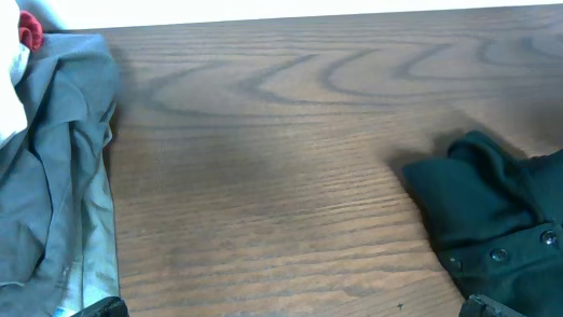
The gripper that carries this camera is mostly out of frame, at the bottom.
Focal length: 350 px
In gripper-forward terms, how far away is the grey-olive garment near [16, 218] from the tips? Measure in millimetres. 122 mm
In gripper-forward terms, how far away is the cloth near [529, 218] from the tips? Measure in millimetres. 210 mm
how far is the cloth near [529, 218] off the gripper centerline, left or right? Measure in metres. right by 0.22 m
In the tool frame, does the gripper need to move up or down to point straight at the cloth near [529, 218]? down
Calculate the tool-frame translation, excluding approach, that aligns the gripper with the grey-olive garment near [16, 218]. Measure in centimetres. left by 18 cm; down by 4 cm
